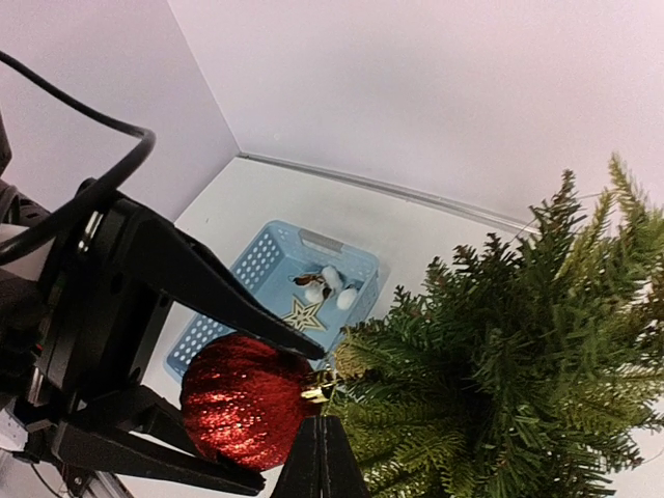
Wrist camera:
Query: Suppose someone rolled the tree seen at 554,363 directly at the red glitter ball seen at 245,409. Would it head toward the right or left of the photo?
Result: left
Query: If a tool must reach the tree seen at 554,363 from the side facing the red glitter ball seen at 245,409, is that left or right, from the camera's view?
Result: left
